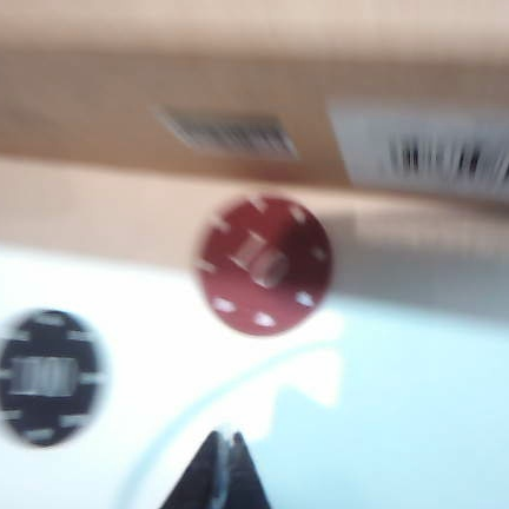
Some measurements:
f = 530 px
What left-right shift would put the TCP in line with the red chip @ 265,263 (centimeters)?
Right: 0.5 centimeters.
quick check: the black chip @ 46,377 left or right of the tool tip
A. right B. left
B
Distance of the box @ 245,84 from the gripper fingertips?
A. 6.1 centimeters B. 8.7 centimeters C. 4.3 centimeters D. 12.3 centimeters
A
Estimate how much forward motion is left before the fingertips draw even with the red chip @ 265,263.
A. 12.3 centimeters B. 18.4 centimeters C. 5.5 centimeters D. 8.2 centimeters
C
